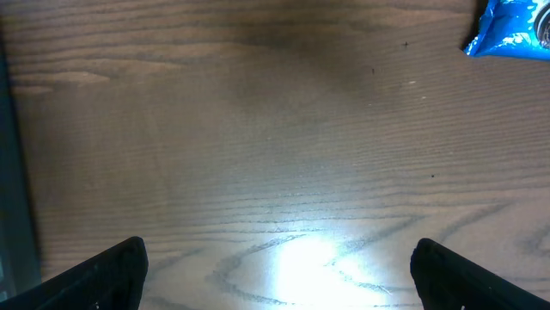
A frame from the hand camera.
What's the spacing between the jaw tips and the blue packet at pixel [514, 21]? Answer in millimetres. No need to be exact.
281
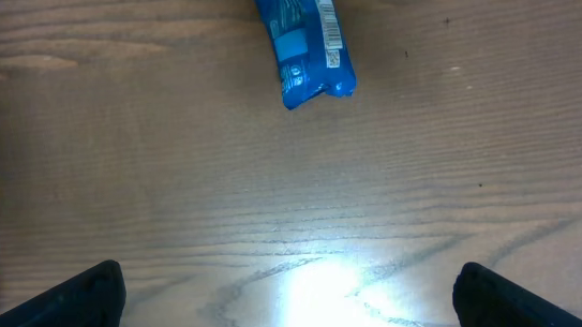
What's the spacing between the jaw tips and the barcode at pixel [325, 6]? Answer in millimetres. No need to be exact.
195
